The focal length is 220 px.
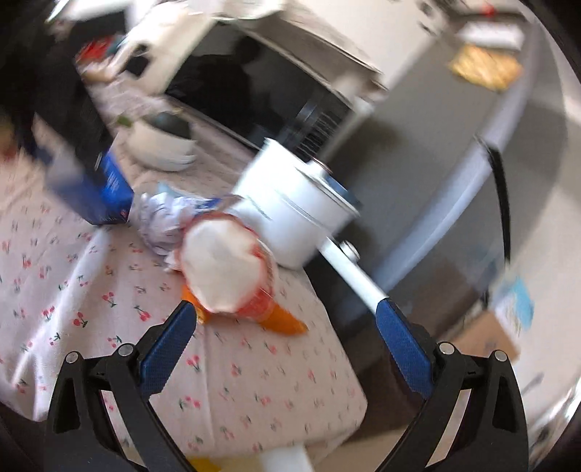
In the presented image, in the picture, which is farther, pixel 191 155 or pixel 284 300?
pixel 191 155

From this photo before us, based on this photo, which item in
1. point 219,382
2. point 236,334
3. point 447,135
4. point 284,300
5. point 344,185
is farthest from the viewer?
point 344,185

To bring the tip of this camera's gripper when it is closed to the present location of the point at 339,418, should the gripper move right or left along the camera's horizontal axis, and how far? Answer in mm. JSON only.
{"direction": "right", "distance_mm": 66}

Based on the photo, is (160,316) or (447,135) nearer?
(160,316)

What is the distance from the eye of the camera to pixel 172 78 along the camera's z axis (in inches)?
15.00

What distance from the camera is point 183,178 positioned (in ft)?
1.423

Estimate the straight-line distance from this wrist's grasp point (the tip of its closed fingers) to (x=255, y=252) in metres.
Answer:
0.079

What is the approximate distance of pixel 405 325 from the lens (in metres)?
0.081

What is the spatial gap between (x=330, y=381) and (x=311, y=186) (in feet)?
0.961

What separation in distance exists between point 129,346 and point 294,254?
0.364m

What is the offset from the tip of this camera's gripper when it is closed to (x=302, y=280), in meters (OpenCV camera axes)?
(0.032, 0.044, 0.318)

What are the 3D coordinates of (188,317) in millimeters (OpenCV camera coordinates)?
(-48, 38, 98)

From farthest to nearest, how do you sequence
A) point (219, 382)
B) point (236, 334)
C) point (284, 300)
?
point (284, 300), point (236, 334), point (219, 382)

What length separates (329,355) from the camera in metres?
0.305

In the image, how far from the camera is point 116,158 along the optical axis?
1.040 feet

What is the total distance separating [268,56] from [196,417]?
0.650 metres

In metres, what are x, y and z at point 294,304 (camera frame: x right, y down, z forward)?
(0.015, 0.107, 0.363)

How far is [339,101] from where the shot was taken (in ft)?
1.616

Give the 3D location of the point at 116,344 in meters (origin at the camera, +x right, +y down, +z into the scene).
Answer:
(-0.137, 0.084, 0.128)

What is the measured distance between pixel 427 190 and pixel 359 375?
501mm

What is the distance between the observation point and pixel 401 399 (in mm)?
332

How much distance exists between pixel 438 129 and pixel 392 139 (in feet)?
0.559

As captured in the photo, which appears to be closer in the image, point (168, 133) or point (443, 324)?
point (168, 133)

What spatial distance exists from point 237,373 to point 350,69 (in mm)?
681

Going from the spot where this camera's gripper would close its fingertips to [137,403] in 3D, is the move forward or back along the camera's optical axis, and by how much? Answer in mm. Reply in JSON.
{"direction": "back", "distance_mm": 90}

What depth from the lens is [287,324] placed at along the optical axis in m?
0.280

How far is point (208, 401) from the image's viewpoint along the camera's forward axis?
0.475ft
